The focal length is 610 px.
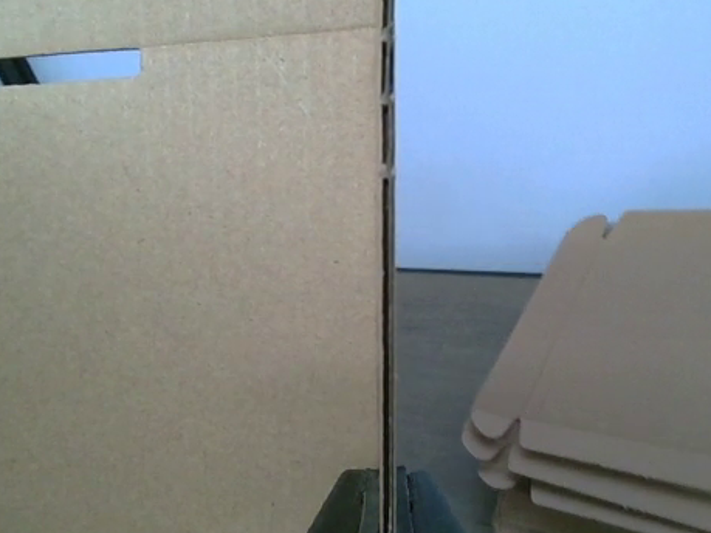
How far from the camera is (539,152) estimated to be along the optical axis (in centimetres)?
51.2

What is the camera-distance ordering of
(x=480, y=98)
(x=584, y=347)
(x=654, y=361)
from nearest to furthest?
(x=654, y=361) → (x=584, y=347) → (x=480, y=98)

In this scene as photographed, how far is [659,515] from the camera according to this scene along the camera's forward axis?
274mm

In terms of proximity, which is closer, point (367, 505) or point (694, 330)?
point (367, 505)

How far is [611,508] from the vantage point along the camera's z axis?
288 mm

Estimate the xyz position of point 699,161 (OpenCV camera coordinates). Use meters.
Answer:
(0.265, -0.081, 0.458)

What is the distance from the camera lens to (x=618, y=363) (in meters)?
0.371

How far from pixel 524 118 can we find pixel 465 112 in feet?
0.167

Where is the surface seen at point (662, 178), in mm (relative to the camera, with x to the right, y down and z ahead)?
(246, -70, 478)

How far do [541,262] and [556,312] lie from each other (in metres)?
0.146

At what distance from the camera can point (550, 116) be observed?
0.492m

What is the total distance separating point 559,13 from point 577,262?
187 millimetres

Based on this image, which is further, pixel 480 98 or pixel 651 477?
pixel 480 98

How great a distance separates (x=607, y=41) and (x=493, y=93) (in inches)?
3.78

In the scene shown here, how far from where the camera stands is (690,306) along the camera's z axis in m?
0.387

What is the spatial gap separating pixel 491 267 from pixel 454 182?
9.5 cm

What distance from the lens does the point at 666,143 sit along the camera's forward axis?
46.2 cm

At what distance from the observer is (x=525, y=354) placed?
0.405m

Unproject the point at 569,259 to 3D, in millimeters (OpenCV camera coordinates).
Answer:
(168, -5, 470)

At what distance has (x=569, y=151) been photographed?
1.638 ft

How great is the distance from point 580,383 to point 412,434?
0.386 ft

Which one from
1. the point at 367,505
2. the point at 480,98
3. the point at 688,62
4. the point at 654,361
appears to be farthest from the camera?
the point at 480,98

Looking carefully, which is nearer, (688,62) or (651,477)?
(651,477)
